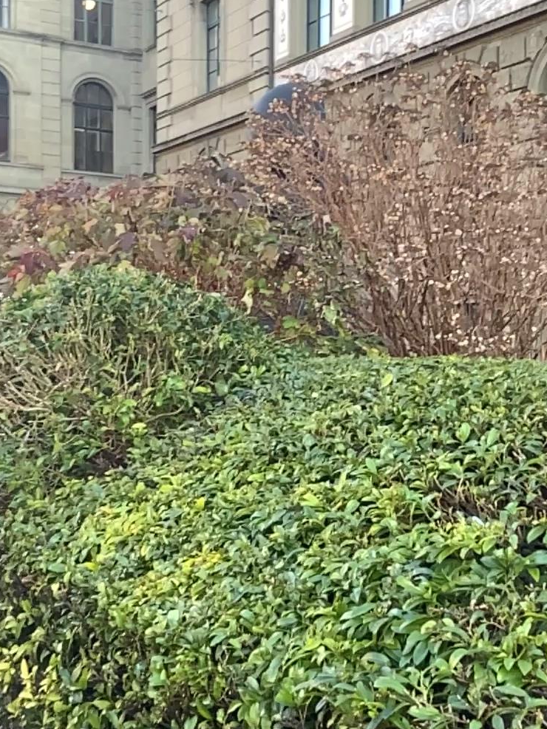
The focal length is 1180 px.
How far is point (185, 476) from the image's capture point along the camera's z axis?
15.3ft

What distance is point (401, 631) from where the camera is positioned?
2.89 m

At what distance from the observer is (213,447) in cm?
493

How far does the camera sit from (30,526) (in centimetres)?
501

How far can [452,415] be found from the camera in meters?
4.19

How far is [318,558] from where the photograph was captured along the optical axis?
351 centimetres

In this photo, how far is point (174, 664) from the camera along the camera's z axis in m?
3.46

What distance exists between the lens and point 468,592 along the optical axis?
2941mm

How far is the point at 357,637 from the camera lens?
9.84ft
